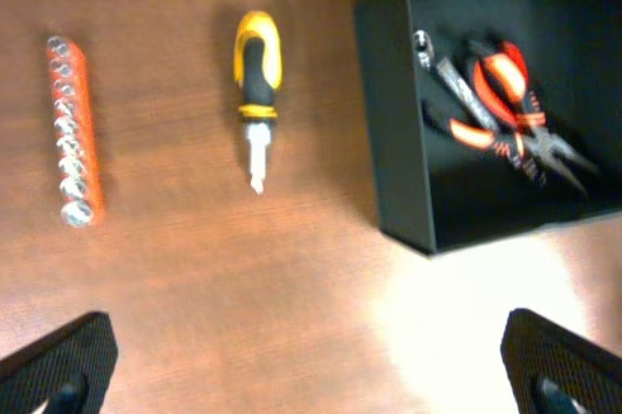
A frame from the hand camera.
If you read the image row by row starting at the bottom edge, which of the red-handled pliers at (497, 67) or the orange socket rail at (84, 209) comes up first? the orange socket rail
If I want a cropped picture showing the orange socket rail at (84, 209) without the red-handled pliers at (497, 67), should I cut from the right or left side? right
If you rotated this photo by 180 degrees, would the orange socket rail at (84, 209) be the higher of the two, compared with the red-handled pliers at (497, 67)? yes
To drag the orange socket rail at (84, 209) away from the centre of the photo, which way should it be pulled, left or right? left
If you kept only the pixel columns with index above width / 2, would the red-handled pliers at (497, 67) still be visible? yes
